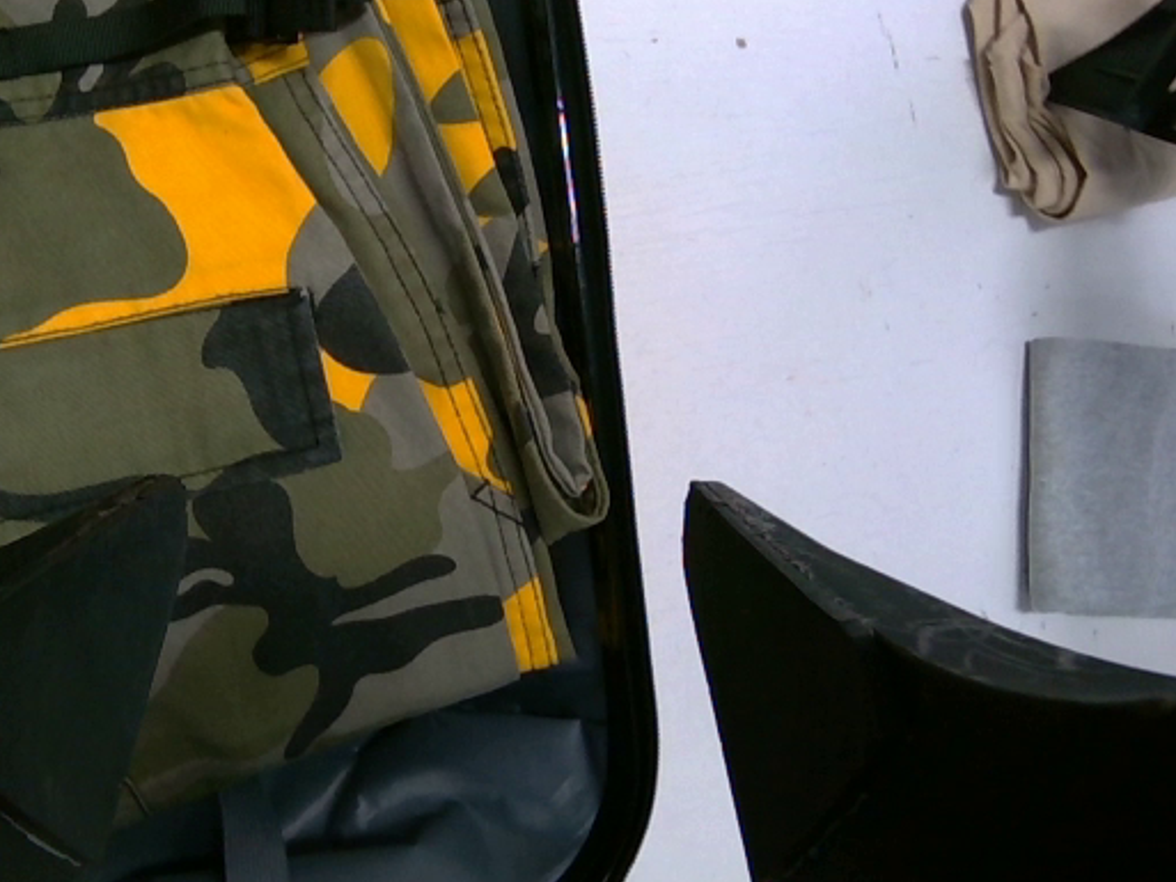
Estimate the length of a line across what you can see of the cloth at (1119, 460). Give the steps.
Physical span ≈ 17.2 cm
Edges: (1119, 344), (1119, 615)
Span in pixels = 615 - 344 = 271 px
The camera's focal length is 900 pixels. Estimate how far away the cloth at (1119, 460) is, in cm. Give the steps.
Depth = focal length * physical span / span in pixels = 900 * 17.2 / 271 = 57.1 cm
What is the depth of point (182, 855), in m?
0.317
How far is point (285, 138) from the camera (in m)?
0.273
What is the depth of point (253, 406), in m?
0.278
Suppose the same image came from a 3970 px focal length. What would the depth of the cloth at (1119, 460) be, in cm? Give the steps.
Depth = focal length * physical span / span in pixels = 3970 * 17.2 / 271 = 252.0 cm
